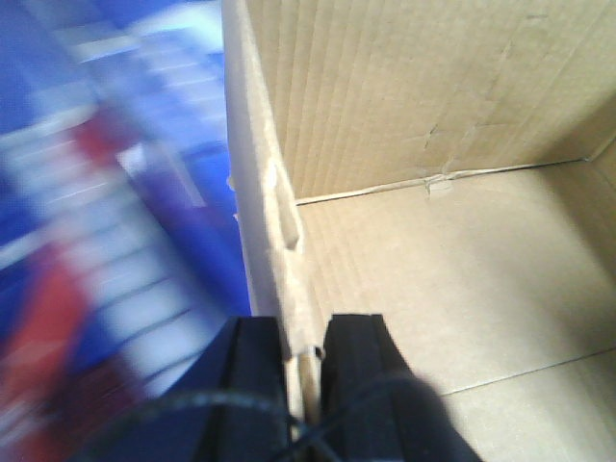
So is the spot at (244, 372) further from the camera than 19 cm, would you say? nope
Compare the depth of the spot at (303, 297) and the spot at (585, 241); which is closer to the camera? spot at (303, 297)
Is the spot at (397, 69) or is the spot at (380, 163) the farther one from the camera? spot at (380, 163)
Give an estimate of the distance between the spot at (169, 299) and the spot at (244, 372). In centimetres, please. 26.4
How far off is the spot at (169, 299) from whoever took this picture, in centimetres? 33.2
